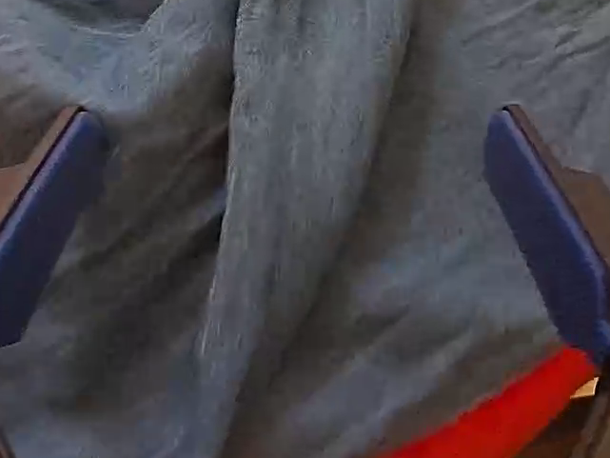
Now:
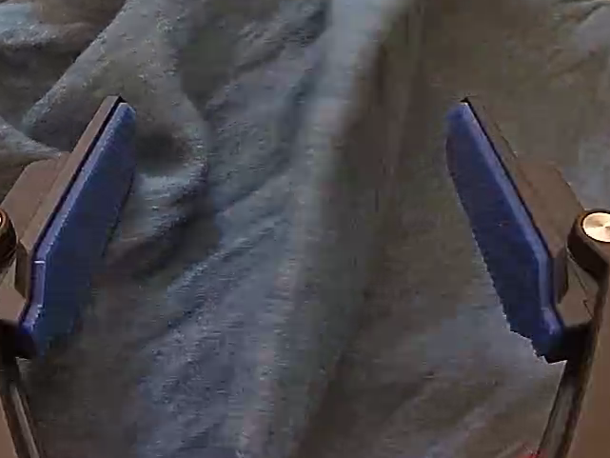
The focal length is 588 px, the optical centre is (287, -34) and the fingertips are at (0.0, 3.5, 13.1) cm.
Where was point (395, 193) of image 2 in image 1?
[398, 157]
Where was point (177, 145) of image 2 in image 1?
[218, 107]
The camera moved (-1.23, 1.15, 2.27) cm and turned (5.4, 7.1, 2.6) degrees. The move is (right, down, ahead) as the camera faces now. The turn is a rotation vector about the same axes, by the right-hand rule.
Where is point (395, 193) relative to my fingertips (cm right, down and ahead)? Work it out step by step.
Same point in image 1: (398, 157)
Lens distortion: large, but it mostly cancels out here
Corrected for the turn = (398, 157) rotated by (-5.4, -7.1, -2.6) degrees = (336, 213)
Parallax in x = 336 - 395 = -59 px
Pixels from centre = 336 - 287 = 49 px
Depth = (focal length * move right - pixels from centre * move ahead) / parallax = (588 * (-1.23) - 49 * 2.27) / (-59) = (-723.24 - 111.23) / (-59) = -834.47 / (-59) = 14.1 cm
Right of the camera ≈ 2.8 cm
Down from the camera ≈ 5.8 cm
From the fingertips = (right, down, depth) - fingertips = (2.8, 5.8, 14.1) - (0.0, 3.5, 13.1) = (2.8, 2.3, 1.0) cm
Between the fingers? no
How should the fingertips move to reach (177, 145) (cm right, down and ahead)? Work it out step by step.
Same point in image 1: (218, 107)
Lens distortion: too large to triangulate
Depth by eye ≈ 12.8 cm
Right of the camera ≈ -2.5 cm
Down from the camera ≈ 4.1 cm
From the fingertips = (right, down, depth) - fingertips = (-2.5, 4.1, 12.8) - (0.0, 3.5, 13.1) = (-2.5, 0.6, -0.3) cm
Between the fingers? maybe
